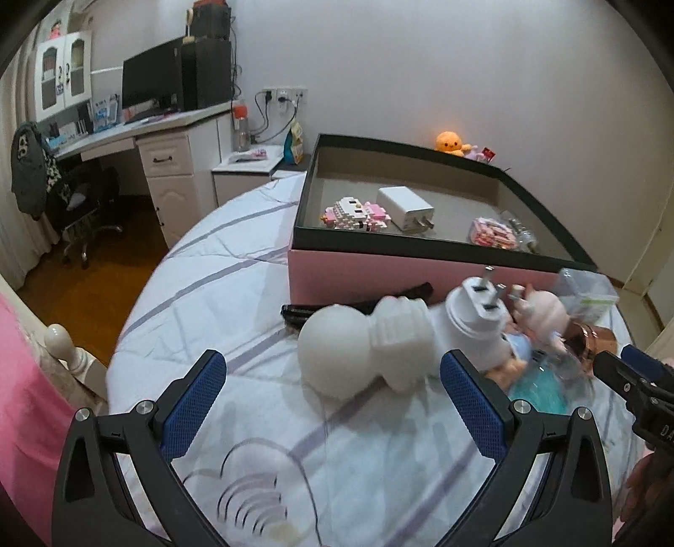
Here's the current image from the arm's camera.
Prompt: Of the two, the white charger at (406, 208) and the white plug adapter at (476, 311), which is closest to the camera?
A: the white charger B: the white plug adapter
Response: B

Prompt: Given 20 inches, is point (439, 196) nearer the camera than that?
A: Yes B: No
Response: A

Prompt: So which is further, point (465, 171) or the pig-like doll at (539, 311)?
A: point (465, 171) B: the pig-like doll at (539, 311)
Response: A

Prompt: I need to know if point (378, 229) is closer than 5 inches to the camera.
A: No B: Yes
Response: A

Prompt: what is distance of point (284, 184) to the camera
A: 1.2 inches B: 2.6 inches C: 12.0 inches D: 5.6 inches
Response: C

